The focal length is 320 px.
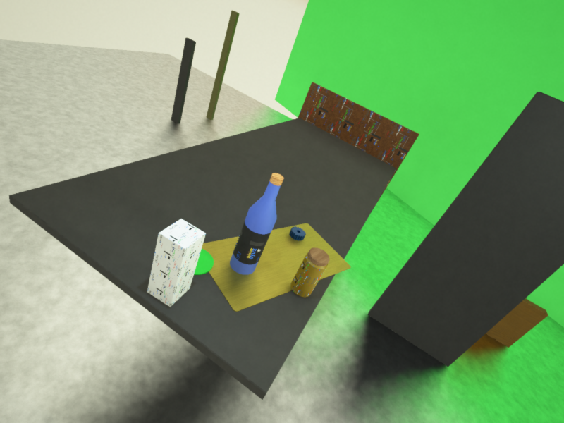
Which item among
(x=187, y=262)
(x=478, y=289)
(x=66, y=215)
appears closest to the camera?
(x=187, y=262)

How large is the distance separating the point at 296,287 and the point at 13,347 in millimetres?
1273

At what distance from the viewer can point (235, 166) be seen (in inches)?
55.24

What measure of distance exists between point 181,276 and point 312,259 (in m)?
0.328

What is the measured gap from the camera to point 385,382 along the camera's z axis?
5.976 ft

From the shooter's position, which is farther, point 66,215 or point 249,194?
point 249,194

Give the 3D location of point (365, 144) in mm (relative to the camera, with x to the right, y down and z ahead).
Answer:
(596, -480, 2281)

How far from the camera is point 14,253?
165.8cm

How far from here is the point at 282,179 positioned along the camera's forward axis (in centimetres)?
76.0

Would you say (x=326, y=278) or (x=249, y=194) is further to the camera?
(x=249, y=194)

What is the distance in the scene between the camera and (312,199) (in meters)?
1.411

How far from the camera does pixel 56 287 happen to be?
5.205ft

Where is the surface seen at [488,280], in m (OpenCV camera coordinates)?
(1.155, 0.384, 1.784)

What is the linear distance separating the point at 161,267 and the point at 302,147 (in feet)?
4.502

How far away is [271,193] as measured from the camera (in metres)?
0.773

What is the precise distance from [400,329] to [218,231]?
1.680 m

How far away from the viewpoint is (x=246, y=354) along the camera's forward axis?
2.291ft

